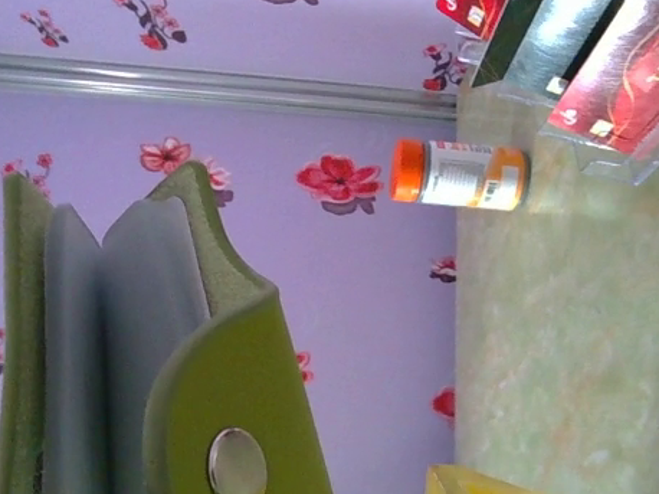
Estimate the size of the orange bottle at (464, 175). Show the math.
Actual size ≈ 11.2 cm
Endpoints: (391, 168), (527, 181)
Size in the image = √((527 - 391)² + (181 - 168)²) = 137 px
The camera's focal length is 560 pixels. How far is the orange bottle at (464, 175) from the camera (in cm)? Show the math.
Distance = focal length × actual size / size in the image = 560 × 11.2 / 137 = 45.8 cm
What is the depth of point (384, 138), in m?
0.792
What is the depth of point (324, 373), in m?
0.715
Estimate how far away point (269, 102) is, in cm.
78.3
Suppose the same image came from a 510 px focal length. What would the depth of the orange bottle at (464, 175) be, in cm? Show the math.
Distance = focal length × actual size / size in the image = 510 × 11.2 / 137 = 41.7 cm
